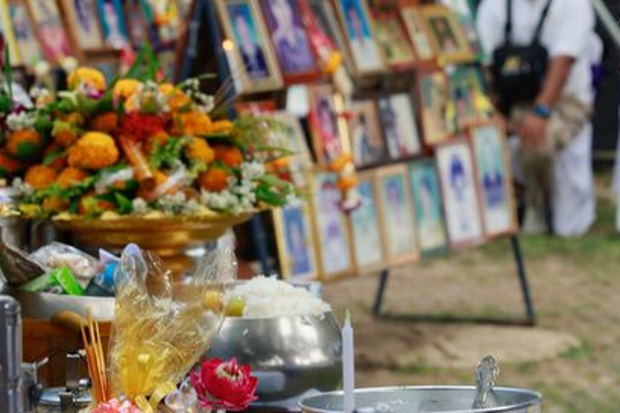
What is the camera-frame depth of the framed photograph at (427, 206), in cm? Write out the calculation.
Opposite edges: (421, 158), (435, 254)
Physical size parallel to the image plane ≈ 39.0 cm
Size in the image = √((435 − 421)² + (254 − 158)²) = 97 px
Focal length ≈ 1710 px
Depth = focal length × physical size ÷ size in the image = 1710 × 39.0 ÷ 97 = 687.5 cm
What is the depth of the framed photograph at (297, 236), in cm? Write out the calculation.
Opposite edges: (289, 205), (301, 280)
Physical size parallel to the image plane ≈ 25.6 cm
Size in the image = √((301 − 289)² + (280 − 205)²) = 76 px
Depth = focal length × physical size ÷ size in the image = 1710 × 25.6 ÷ 76 = 576.0 cm
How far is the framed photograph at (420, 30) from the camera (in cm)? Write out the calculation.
Opposite edges: (408, 6), (429, 61)
Physical size parallel to the image plane ≈ 23.3 cm
Size in the image = √((429 − 408)² + (61 − 6)²) = 59 px
Depth = focal length × physical size ÷ size in the image = 1710 × 23.3 ÷ 59 = 675.3 cm
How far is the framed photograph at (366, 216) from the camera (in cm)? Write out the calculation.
Opposite edges: (359, 174), (371, 270)
Physical size parallel to the image plane ≈ 35.9 cm
Size in the image = √((371 − 359)² + (270 − 174)²) = 97 px
Depth = focal length × physical size ÷ size in the image = 1710 × 35.9 ÷ 97 = 632.9 cm
